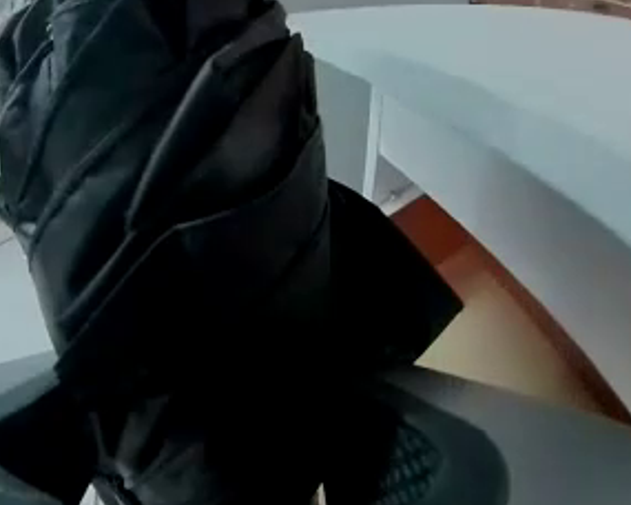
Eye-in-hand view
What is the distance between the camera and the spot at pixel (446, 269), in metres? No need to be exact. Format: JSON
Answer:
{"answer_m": 0.32}
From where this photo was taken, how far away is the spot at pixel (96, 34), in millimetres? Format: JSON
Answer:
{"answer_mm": 50}
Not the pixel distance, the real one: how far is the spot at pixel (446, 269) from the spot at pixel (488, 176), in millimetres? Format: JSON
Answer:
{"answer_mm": 198}
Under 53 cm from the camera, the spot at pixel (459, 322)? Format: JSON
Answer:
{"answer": true}
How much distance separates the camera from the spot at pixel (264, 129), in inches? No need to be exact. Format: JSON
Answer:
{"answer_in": 3}
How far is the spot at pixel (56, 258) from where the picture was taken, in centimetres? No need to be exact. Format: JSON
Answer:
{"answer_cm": 6}
